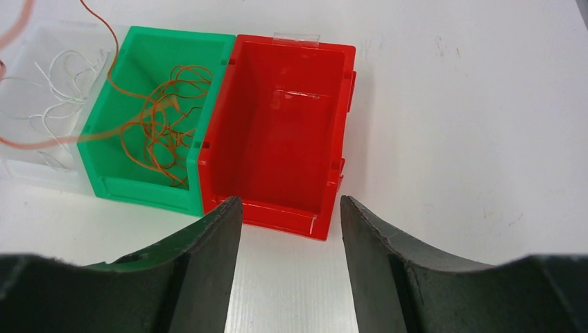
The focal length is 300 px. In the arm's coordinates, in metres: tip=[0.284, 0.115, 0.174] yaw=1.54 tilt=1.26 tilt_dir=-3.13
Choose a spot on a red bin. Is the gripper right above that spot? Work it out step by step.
Red bin: pixel (278, 139)
Where the gripper would land: (306, 238)
Offset right in the picture ≈ -0.033 m
Offset up in the picture ≈ 0.114 m
Picture right, in the arm's axes = (cos(yaw), sin(yaw)) = (cos(1.54), sin(1.54)) = (0.031, 1.000)
Picture up, in the arm's axes = (-sin(yaw), cos(yaw)) = (-1.000, 0.031)
Move = offset right × picture right + offset up × picture up = -0.033 × (0.031, 1.000) + 0.114 × (-1.000, 0.031) = (-0.115, -0.029) m
New position = tip + move = (0.284, 0.115) + (-0.115, -0.029) = (0.169, 0.086) m
Distance to move = √((-0.115)² + (-0.029)²) = 0.119 m
Lined up (within 0.02 m)? 0.119 ≥ 0.02, so no
